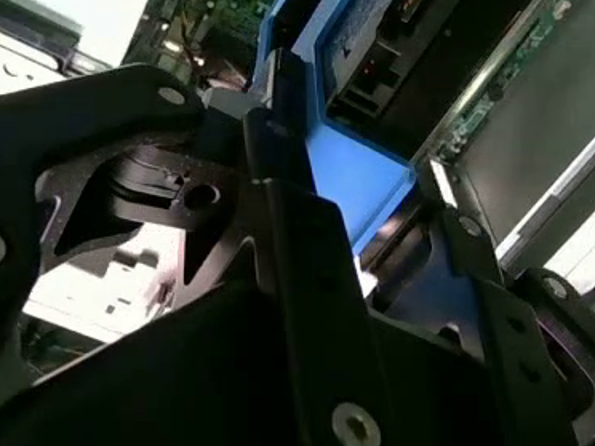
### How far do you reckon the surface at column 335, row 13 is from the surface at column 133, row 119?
Around 7.3 cm

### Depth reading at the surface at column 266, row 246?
Around 8.9 cm

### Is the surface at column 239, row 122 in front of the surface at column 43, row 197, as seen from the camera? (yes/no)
No

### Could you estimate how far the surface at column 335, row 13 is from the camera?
Around 15.0 cm

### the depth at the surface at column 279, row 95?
Around 13.4 cm

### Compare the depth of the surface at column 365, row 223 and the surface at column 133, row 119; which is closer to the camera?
The surface at column 133, row 119

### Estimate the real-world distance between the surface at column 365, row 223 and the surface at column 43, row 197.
Around 7.5 cm

